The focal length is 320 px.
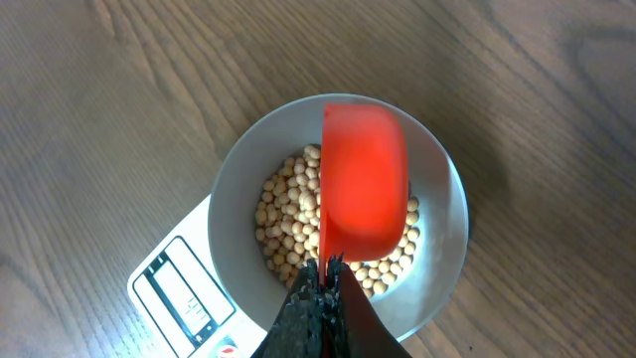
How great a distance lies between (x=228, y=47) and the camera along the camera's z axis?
27.6 centimetres

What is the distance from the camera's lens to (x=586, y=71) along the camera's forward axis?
22.2 cm

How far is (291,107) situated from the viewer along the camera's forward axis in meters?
0.16

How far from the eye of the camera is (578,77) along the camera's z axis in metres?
0.22

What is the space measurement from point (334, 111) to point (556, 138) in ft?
0.61

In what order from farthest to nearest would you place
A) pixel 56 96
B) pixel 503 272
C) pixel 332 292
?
pixel 56 96, pixel 503 272, pixel 332 292

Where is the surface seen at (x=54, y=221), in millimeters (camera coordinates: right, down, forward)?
(-222, 37, 271)

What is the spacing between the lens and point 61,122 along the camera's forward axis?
0.29 metres

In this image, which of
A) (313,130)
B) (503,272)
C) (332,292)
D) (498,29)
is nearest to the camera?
(332,292)

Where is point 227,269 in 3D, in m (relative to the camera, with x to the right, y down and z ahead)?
(-0.042, 0.045, 0.155)

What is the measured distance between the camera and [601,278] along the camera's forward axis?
19.6 cm

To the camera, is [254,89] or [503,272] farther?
[254,89]

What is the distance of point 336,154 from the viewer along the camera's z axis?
4.24 inches

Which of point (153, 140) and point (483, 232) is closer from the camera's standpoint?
point (483, 232)

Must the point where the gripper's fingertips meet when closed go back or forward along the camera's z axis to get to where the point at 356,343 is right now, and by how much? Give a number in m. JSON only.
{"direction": "back", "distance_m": 0.038}

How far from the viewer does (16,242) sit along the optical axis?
0.897 ft

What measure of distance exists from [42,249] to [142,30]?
0.21 metres

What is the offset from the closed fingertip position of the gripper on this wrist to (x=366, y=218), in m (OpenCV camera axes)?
(0.017, -0.022, 0.010)

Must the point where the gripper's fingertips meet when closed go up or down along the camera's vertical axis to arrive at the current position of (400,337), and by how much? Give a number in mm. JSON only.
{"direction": "down", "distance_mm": 31}

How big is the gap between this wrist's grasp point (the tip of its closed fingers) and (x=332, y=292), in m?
0.01

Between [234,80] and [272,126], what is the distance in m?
0.12

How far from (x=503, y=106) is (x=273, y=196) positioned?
0.567ft

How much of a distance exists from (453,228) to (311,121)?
89mm

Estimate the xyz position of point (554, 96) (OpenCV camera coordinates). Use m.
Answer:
(0.166, -0.056, 0.222)

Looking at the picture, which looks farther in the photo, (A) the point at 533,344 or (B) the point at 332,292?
(A) the point at 533,344

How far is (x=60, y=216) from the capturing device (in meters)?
0.27
